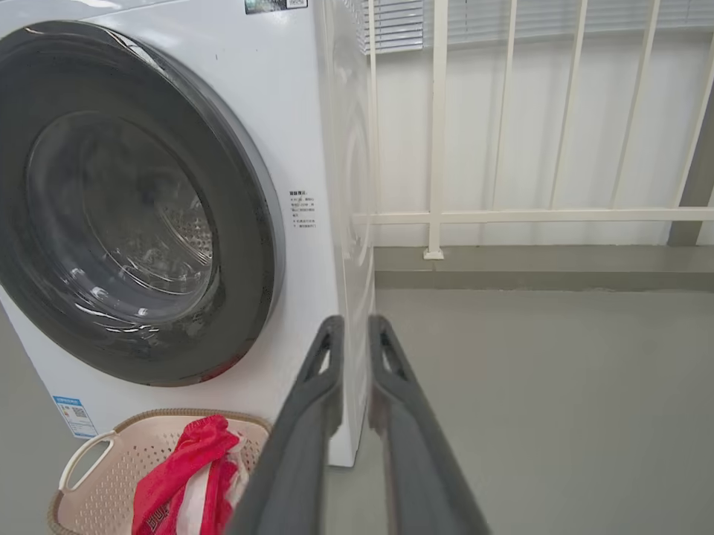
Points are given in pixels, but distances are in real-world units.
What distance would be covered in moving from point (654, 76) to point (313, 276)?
131.7cm

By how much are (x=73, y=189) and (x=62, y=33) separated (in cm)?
24.5

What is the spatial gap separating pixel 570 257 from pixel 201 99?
52.63 inches

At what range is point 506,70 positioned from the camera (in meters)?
1.142

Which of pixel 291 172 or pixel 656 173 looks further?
pixel 656 173

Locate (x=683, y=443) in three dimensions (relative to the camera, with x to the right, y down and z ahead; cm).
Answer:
(60.0, 32.4, 64.6)

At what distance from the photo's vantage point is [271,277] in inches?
17.63

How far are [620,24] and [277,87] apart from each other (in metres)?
1.223

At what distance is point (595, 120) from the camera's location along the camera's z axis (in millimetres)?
1221

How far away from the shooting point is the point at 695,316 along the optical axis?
1.062m

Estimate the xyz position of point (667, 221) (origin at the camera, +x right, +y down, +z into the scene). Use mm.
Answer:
(1099, -162, 1321)

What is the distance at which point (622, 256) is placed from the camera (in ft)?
4.283

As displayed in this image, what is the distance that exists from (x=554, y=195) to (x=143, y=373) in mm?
1308

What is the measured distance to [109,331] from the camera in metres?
0.547

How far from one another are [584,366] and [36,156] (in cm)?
113.5

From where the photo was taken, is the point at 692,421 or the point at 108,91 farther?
the point at 692,421

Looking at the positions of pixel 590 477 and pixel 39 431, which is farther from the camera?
pixel 39 431

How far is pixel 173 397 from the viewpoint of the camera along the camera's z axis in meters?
0.597

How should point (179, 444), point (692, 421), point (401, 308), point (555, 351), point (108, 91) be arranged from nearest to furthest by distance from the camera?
point (108, 91) → point (179, 444) → point (692, 421) → point (555, 351) → point (401, 308)

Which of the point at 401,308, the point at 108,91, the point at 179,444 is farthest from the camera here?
the point at 401,308

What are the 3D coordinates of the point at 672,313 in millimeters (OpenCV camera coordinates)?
(936, 138, 1085)

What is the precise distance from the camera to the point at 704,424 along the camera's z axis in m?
0.686

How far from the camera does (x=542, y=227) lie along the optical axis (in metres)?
1.414
